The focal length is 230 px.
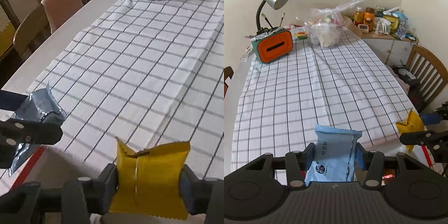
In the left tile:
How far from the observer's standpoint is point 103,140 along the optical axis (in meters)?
0.416

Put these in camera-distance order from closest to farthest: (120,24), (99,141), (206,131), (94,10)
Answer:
(206,131) → (99,141) → (120,24) → (94,10)

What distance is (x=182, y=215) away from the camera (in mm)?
125

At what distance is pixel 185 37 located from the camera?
522 millimetres

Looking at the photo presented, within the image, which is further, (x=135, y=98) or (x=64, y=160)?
(x=135, y=98)

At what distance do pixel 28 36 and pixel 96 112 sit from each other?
505 mm

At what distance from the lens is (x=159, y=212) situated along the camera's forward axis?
0.128m

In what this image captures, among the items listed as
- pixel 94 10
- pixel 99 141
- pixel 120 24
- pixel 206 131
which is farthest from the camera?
pixel 94 10

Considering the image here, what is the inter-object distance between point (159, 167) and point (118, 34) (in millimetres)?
521

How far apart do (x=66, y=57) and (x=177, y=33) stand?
284 millimetres

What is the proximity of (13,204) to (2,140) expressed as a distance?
0.071m

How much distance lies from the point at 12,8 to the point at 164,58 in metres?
1.919

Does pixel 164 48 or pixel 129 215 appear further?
pixel 164 48

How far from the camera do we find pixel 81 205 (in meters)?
0.076

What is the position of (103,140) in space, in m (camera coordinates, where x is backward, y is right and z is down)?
(-0.416, -0.016, 0.049)

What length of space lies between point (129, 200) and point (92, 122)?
1.049ft

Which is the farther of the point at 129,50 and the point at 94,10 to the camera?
the point at 94,10

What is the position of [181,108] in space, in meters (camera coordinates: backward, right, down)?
(-0.409, 0.123, -0.006)

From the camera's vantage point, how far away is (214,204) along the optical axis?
7.0 cm

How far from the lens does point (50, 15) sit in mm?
829

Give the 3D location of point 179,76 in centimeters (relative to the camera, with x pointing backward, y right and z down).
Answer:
(-45.2, 13.3, -7.0)

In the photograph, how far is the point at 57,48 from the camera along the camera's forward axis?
63.4cm

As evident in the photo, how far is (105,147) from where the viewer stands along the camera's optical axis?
0.406m
